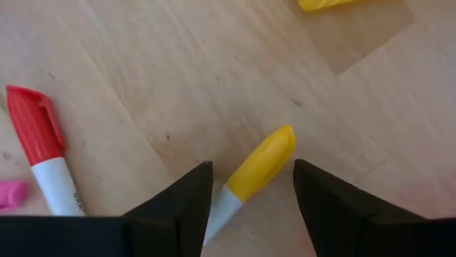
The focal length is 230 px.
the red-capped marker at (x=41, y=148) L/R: left
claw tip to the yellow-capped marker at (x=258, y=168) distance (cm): 0.4
